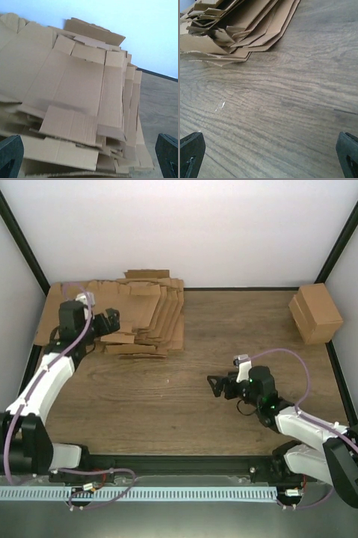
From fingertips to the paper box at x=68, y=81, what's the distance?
approx. 23.9cm
